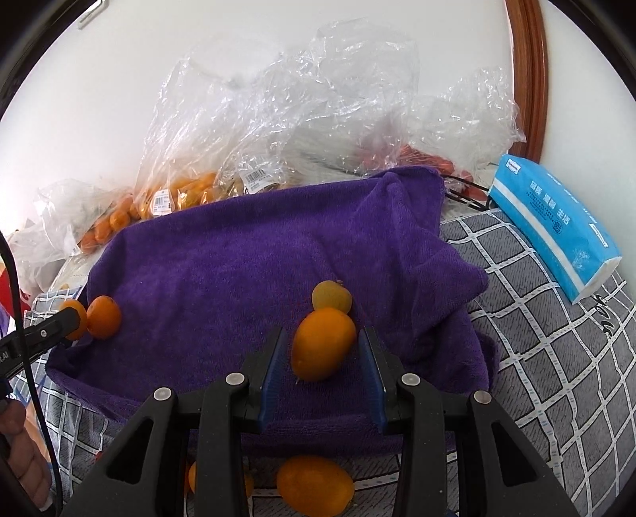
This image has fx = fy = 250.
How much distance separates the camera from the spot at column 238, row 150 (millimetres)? about 250 mm
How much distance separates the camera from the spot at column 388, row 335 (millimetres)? about 139 mm
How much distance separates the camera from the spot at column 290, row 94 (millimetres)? about 203 mm
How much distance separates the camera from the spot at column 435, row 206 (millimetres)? about 214 mm
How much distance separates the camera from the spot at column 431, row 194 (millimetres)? about 214 mm
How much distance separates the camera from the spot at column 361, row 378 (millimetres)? about 125 mm
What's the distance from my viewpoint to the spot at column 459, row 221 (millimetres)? about 206 mm
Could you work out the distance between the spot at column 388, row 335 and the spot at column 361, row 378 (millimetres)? about 31 mm
